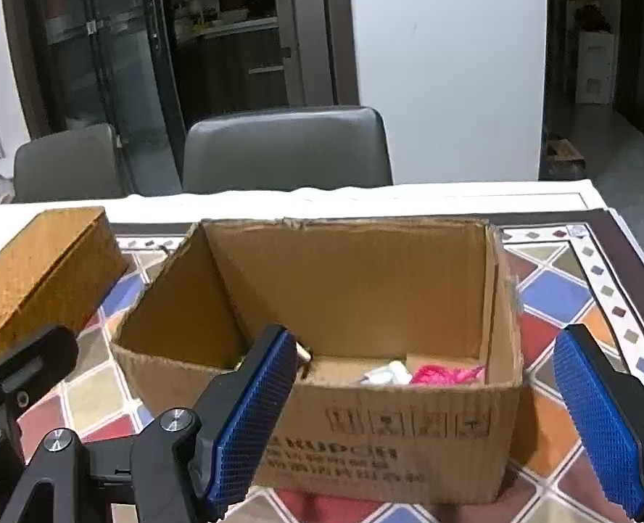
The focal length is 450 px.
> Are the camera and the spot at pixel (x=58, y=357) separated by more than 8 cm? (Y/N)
Y
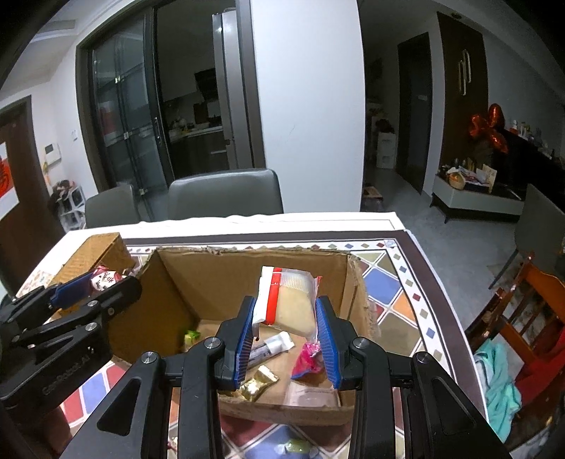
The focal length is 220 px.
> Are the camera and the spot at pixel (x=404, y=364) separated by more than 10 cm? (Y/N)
N
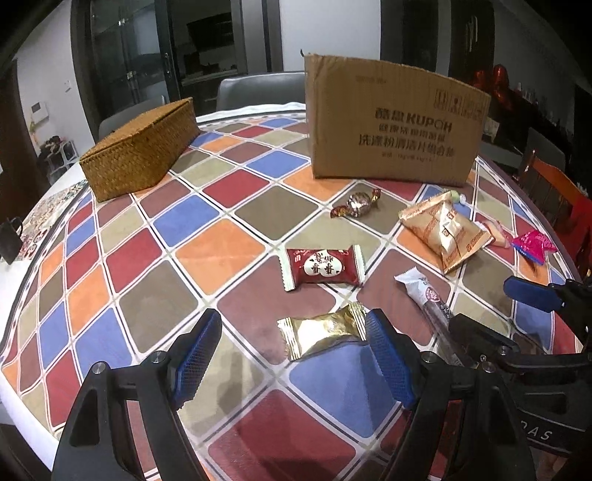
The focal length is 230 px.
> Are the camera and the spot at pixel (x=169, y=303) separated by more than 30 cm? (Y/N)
N
